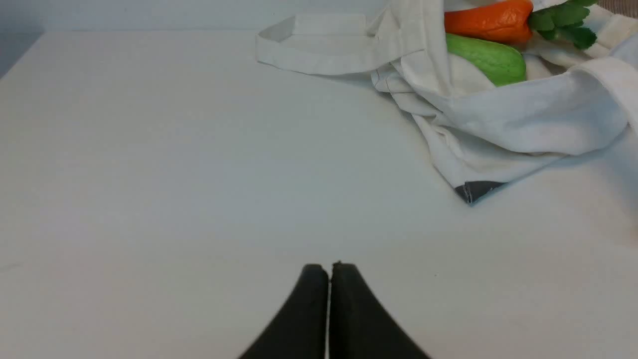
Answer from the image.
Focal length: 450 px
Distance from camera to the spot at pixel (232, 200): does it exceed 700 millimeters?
nope
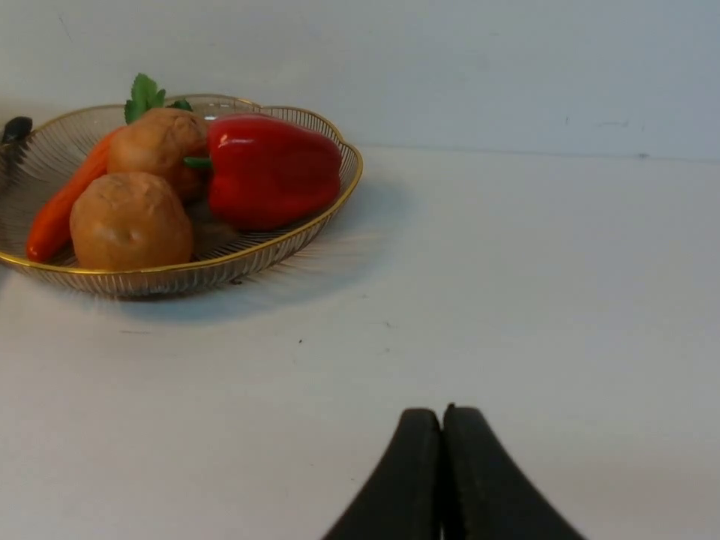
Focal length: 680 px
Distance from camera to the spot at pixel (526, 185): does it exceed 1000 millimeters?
nope
